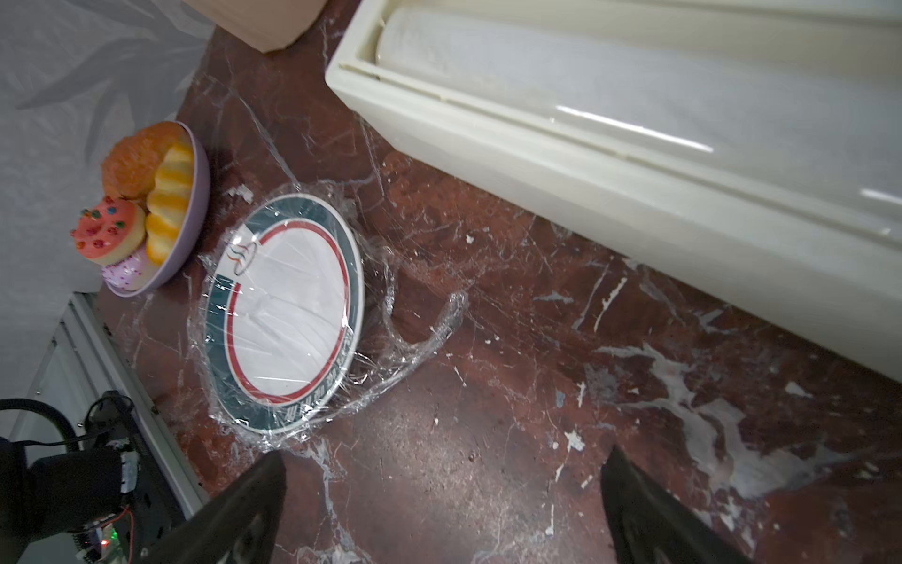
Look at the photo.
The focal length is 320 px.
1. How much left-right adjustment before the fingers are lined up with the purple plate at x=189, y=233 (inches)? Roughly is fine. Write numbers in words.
ten inches to the left
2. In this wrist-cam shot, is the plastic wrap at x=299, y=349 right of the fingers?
no
